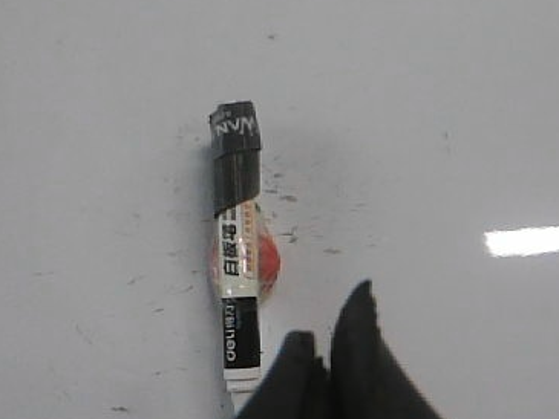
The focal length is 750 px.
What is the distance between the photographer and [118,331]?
1.085 ft

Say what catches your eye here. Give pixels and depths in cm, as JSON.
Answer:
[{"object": "marker", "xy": [236, 262], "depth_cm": 30.4}]

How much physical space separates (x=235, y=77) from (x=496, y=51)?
0.12 m

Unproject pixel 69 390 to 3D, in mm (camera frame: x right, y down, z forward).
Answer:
(-89, 77, 329)

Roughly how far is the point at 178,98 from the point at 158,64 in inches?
0.70

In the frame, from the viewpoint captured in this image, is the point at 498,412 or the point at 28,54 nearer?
the point at 498,412

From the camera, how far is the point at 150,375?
0.33 meters

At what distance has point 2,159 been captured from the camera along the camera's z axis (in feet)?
1.13

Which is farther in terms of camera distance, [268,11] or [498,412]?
[268,11]

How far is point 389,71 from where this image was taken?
1.094ft

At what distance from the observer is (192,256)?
33.2cm

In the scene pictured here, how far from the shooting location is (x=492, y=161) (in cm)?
32.6

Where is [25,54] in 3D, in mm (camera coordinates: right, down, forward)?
(-113, -69, 348)

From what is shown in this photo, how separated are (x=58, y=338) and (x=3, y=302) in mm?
29

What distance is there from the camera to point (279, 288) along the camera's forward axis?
328 millimetres

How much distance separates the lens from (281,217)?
33.2cm

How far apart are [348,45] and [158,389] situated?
17.2 centimetres

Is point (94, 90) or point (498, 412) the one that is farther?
point (94, 90)
